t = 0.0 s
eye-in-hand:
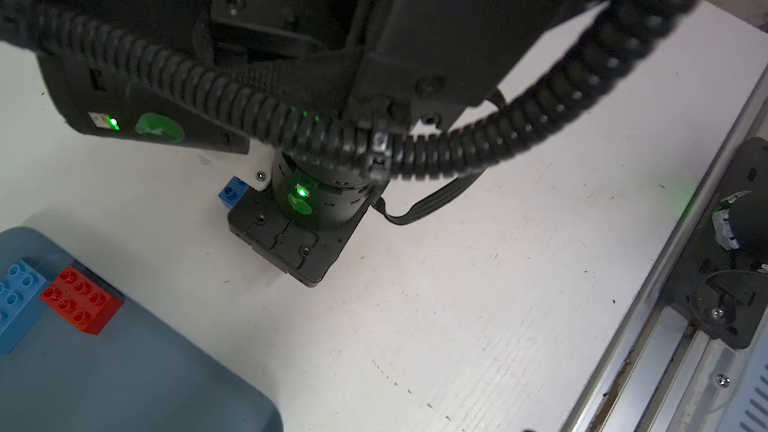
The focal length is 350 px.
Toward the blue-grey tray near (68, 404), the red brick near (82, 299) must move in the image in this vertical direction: down.
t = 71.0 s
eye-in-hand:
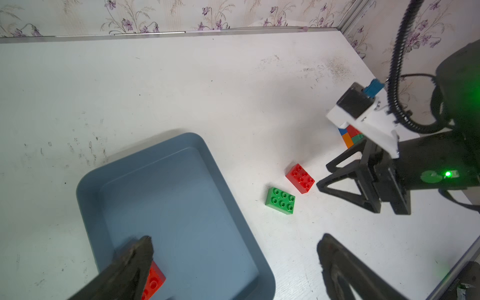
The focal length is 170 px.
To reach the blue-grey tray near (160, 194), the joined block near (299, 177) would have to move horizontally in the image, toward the left.
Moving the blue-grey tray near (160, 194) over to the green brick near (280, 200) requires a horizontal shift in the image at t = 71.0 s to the right.
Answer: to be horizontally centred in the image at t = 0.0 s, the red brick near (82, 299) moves right.
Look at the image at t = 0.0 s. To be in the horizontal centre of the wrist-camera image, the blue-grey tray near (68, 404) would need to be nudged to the right.
